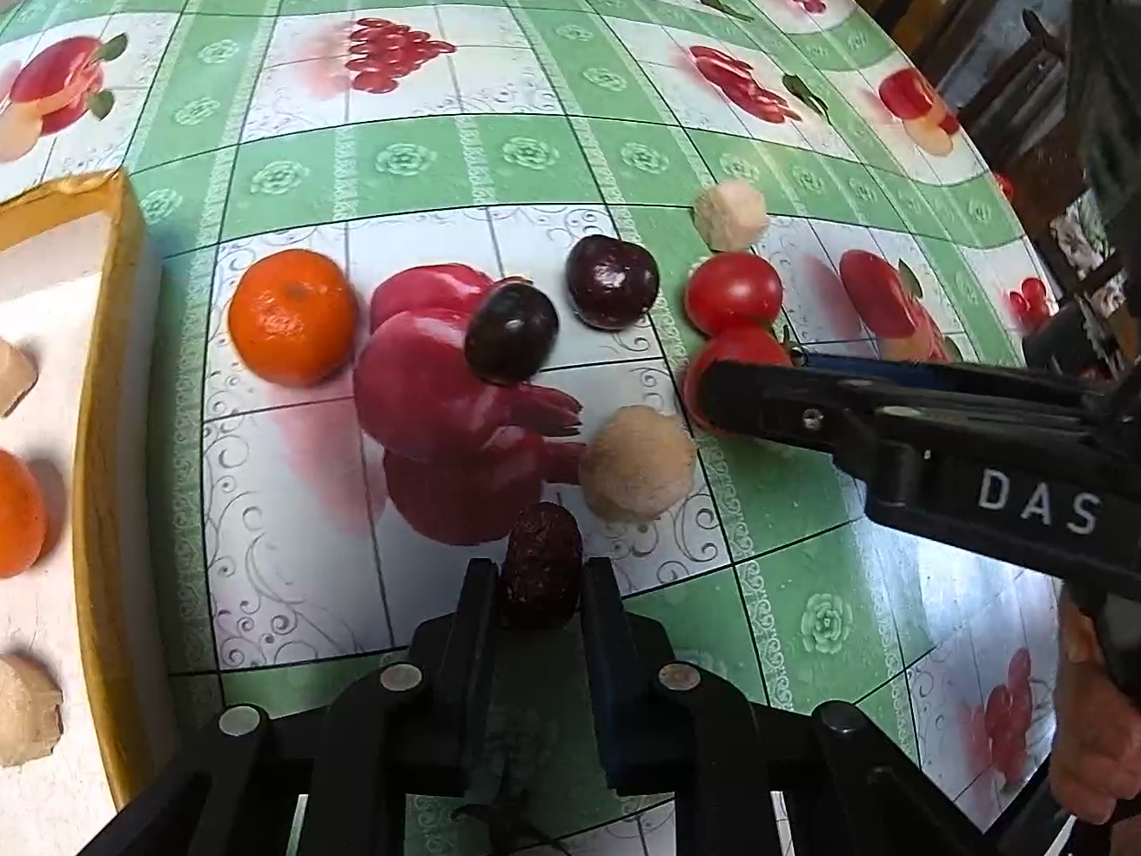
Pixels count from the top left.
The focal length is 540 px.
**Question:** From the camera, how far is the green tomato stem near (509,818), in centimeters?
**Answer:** 10.7 centimeters

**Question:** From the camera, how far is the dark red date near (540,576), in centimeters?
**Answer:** 11.4 centimeters

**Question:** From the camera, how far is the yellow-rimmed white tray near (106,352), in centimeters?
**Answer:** 9.4 centimeters

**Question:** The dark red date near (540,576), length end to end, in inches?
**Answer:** 1.2 inches

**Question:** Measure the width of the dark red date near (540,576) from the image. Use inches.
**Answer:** 0.7 inches

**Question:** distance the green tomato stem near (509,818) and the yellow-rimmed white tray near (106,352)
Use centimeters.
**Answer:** 14.7 centimeters

